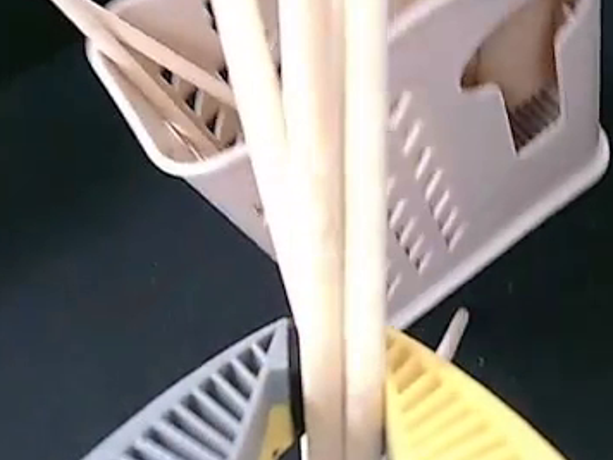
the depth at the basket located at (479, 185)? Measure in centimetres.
about 29.9 cm

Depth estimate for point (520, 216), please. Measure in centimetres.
about 33.5 cm

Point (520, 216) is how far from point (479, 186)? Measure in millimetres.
about 45 mm

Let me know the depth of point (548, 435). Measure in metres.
about 0.300 m

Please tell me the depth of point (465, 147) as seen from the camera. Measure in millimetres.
about 275 mm

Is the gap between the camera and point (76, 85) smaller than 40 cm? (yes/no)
no

